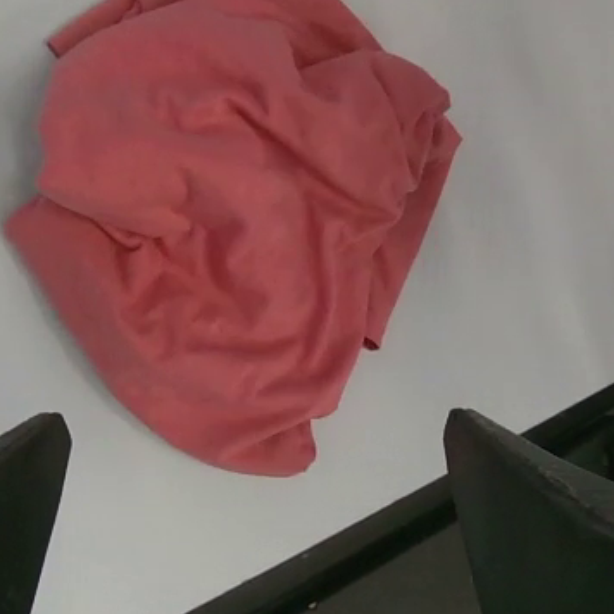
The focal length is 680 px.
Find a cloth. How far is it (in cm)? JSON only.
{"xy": [245, 168], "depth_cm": 37.0}
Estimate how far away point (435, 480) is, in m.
0.48
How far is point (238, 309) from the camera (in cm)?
38.4
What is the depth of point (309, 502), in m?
0.44
